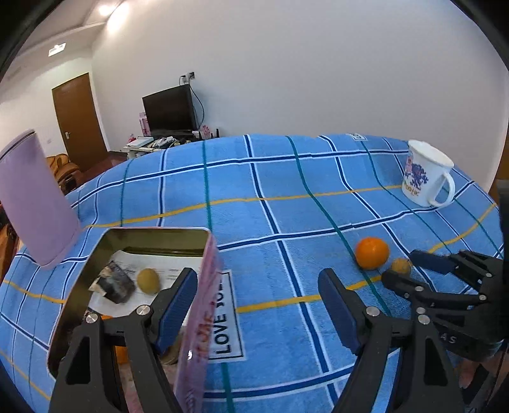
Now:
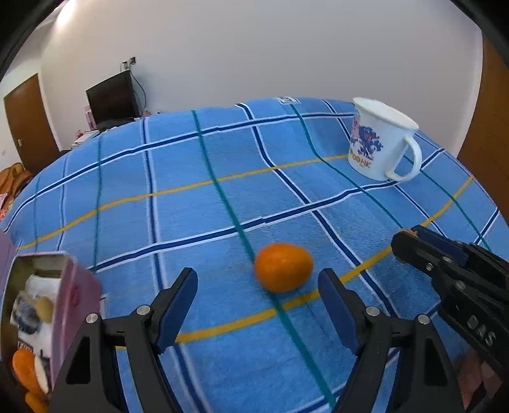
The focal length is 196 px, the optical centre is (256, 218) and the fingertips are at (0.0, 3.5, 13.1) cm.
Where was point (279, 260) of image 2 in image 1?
[373, 246]
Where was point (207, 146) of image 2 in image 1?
[302, 168]
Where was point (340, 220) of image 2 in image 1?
[400, 231]
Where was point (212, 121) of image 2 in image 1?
[305, 148]
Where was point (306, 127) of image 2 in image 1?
[372, 161]
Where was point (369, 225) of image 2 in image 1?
[418, 236]
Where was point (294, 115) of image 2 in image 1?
[364, 150]
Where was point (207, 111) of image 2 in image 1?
[300, 139]
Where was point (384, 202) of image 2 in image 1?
[428, 221]
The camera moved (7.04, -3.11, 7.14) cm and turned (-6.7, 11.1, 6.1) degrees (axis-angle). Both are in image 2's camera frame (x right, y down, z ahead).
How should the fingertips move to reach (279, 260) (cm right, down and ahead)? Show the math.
Same point in image 1: (373, 246)
Lens distortion: too large to triangulate
Depth ≈ 12.3 cm
Right of the camera = (x − centre x) × depth ÷ focal length = (279 − 256) × 12.3 ÷ 196 = 1.4 cm
Down from the camera = (y − centre y) × depth ÷ focal length = (260 − 218) × 12.3 ÷ 196 = 2.6 cm
Offset = (right, down, depth) − fingertips = (1.4, 2.6, 12.3) − (0.0, 3.5, 13.1) = (1.4, -0.9, -0.8) cm
If I closed now, would that point be between the fingertips? yes
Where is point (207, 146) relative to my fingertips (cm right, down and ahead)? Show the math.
Same point in image 1: (302, 168)
Lens distortion: too large to triangulate
Depth ≈ 24.0 cm
Right of the camera ≈ -6.5 cm
Down from the camera ≈ -9.5 cm
Offset = (right, down, depth) − fingertips = (-6.5, -9.5, 24.0) − (0.0, 3.5, 13.1) = (-6.5, -13.0, 10.9) cm
If I closed now, would that point be between the fingertips? no
